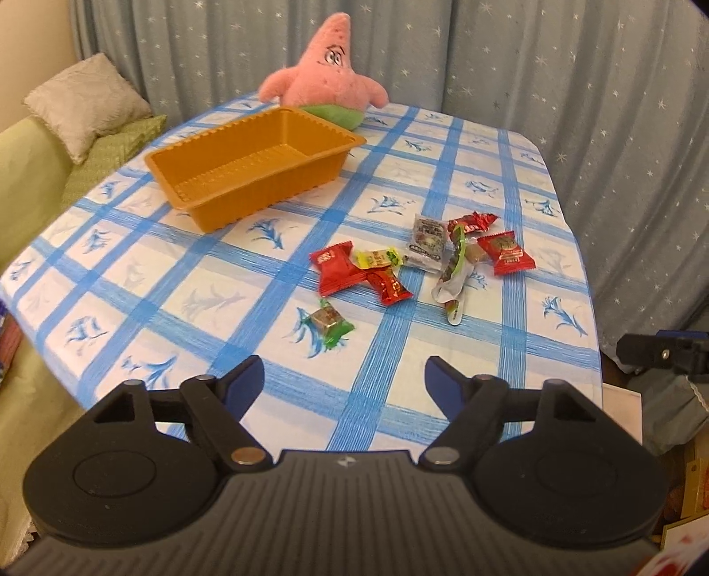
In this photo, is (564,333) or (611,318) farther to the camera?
(611,318)

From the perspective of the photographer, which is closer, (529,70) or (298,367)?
(298,367)

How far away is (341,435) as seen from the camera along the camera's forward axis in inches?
8.96

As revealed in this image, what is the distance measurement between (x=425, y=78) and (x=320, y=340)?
0.736 meters

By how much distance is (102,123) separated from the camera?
870mm

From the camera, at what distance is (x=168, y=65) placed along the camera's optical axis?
0.941m

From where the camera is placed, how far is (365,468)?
0.057 m

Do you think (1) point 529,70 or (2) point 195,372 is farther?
(1) point 529,70

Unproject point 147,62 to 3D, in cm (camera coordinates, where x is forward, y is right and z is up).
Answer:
(91.5, -78.3, 86.2)

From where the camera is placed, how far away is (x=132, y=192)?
0.456 metres

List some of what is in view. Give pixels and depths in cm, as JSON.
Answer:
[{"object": "silver pouch", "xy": [450, 276], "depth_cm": 31.2}, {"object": "red packet", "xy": [335, 267], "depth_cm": 32.0}, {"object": "pink star plush", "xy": [326, 77], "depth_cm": 50.5}, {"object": "small green-wrapped candy", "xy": [330, 325], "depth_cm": 28.4}, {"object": "blue-checked tablecloth", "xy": [221, 274], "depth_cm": 33.9}, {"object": "empty orange tray", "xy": [253, 166], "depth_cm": 50.4}]

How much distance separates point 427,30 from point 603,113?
533 millimetres

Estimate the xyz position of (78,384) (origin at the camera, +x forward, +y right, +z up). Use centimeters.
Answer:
(23.2, -26.1, -10.2)

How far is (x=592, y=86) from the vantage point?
0.586m

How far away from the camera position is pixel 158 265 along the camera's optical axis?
0.345 meters

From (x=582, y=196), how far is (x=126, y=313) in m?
1.126

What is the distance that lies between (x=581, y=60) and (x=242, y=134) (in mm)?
832

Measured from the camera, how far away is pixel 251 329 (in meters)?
0.292
